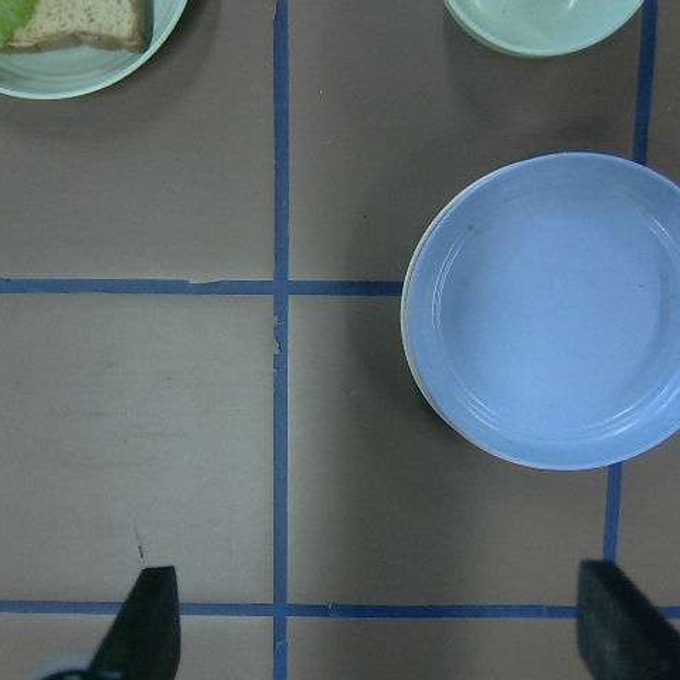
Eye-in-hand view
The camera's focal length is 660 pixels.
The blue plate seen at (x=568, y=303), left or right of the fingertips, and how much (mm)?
157 mm right
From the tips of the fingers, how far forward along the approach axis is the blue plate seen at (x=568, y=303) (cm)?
29.7 cm
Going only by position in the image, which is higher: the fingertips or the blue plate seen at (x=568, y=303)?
the blue plate seen at (x=568, y=303)
